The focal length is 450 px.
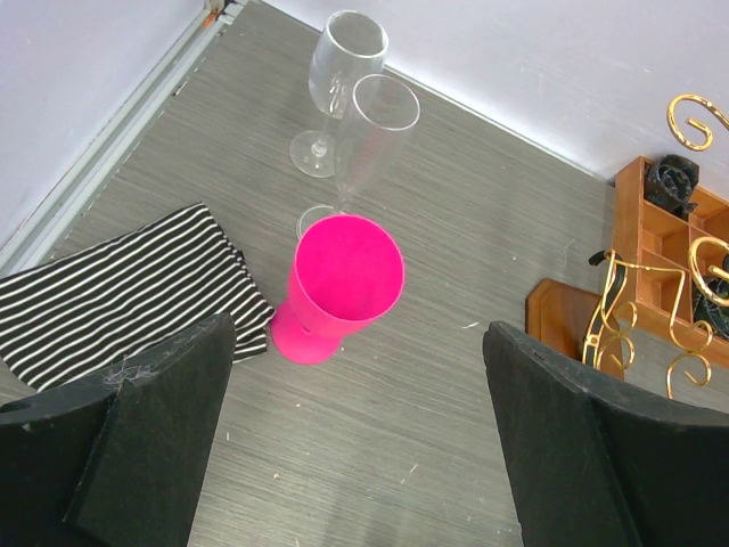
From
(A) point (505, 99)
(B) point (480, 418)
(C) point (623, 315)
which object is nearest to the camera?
(B) point (480, 418)

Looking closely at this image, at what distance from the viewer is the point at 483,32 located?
58.8 cm

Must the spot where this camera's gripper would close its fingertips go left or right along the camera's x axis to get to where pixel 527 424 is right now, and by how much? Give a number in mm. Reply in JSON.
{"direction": "right", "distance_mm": 43}

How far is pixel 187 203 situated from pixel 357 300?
0.726ft

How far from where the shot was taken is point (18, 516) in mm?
61

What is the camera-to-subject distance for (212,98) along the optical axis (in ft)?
1.765

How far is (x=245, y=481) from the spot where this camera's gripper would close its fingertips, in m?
0.314

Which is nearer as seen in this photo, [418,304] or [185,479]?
[185,479]

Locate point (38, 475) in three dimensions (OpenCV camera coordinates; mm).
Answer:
(-45, 27, 60)

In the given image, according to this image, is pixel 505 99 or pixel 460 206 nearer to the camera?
pixel 460 206

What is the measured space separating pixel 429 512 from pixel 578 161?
0.563 meters

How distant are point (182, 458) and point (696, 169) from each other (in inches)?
30.95

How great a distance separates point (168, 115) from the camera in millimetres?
512

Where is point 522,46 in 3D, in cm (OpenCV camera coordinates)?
(20.9, -30.4, 58.7)

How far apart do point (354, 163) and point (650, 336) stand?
495 millimetres

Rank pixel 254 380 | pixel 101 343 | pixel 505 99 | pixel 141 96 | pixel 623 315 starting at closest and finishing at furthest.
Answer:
pixel 101 343 → pixel 254 380 → pixel 141 96 → pixel 623 315 → pixel 505 99

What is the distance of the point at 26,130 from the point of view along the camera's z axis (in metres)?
0.410

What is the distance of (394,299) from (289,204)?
0.235m

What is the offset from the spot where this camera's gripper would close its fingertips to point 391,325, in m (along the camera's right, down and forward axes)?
(0.031, 0.038, 0.345)

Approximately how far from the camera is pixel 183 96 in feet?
1.730

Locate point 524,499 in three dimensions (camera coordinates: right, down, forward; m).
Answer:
(0.041, 0.057, 0.113)

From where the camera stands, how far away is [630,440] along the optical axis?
6.9cm

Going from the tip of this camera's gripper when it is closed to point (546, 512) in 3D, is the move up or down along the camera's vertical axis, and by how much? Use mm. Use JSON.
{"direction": "down", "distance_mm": 36}

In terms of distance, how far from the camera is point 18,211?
438 millimetres

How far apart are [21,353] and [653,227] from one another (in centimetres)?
78.8

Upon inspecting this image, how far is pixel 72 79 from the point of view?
43.9 centimetres

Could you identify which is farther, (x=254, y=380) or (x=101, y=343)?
(x=254, y=380)
